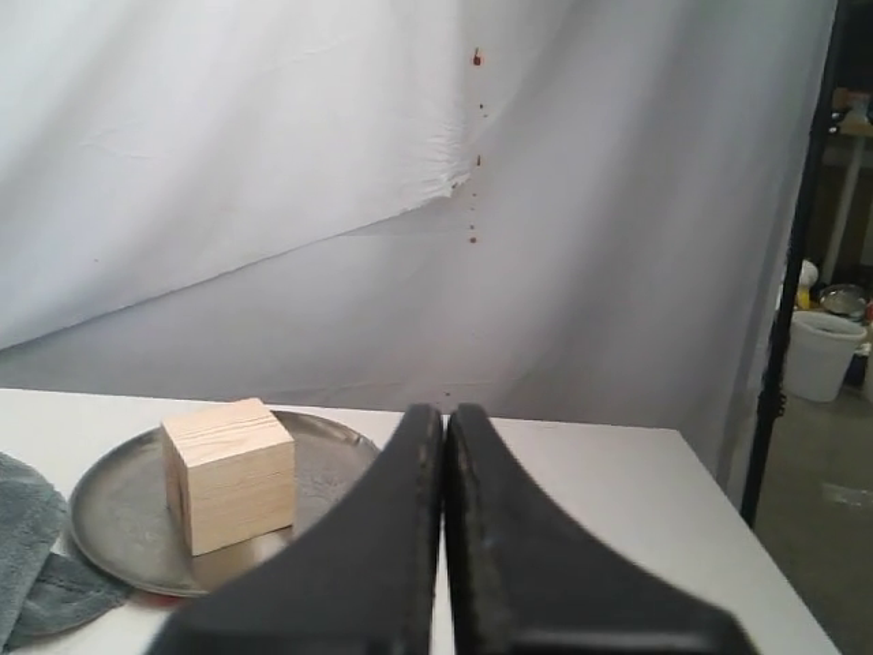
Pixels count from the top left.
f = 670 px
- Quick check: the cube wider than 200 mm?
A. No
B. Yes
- A.
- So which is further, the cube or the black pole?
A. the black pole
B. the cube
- A.
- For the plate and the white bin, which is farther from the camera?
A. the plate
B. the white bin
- B.
